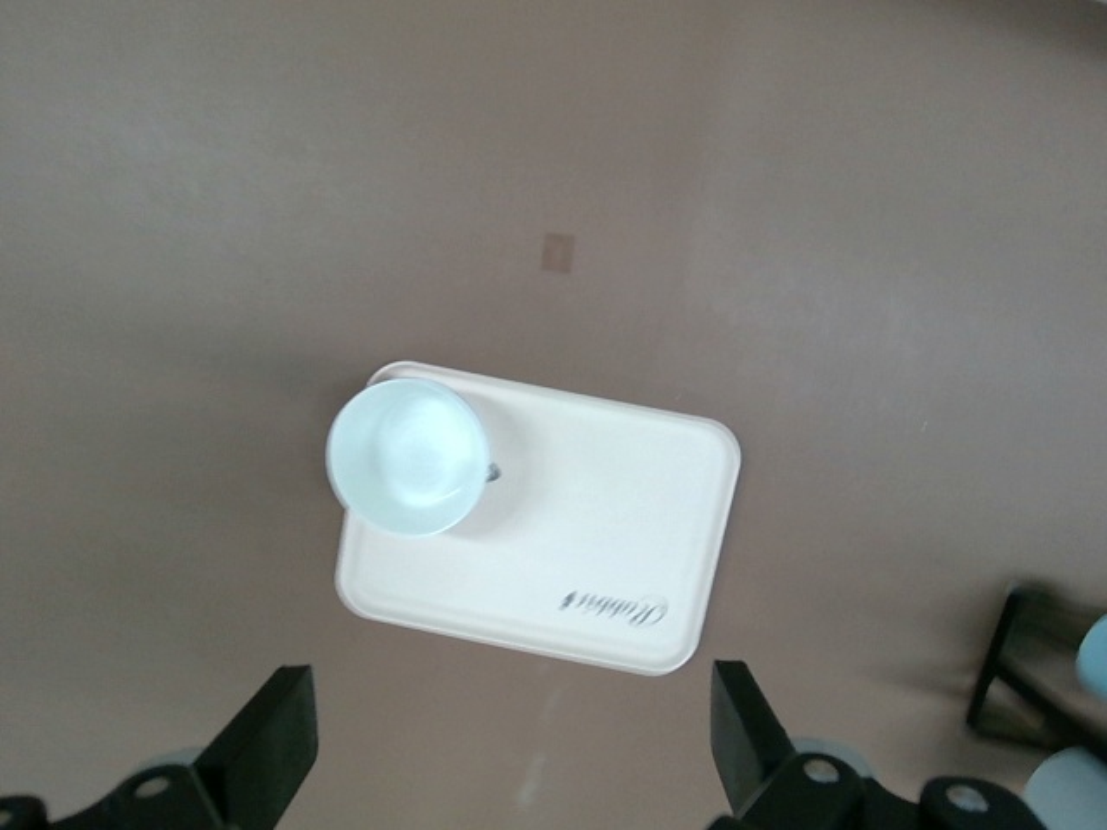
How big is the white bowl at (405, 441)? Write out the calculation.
True span ≈ 12.0 cm
Edge pixels: (327, 457), (488, 457)
Span in pixels = 488 − 327 = 161 px
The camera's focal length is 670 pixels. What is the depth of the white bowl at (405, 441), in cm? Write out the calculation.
Distance from the camera = focal length × true span / span in pixels = 670 × 12.0 / 161 = 49.9 cm
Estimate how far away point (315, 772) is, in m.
0.592
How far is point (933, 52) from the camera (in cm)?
49.8
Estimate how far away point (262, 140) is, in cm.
52.2
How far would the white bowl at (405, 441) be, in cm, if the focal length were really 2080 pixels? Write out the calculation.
Distance from the camera = focal length × true span / span in pixels = 2080 × 12.0 / 161 = 155.0 cm
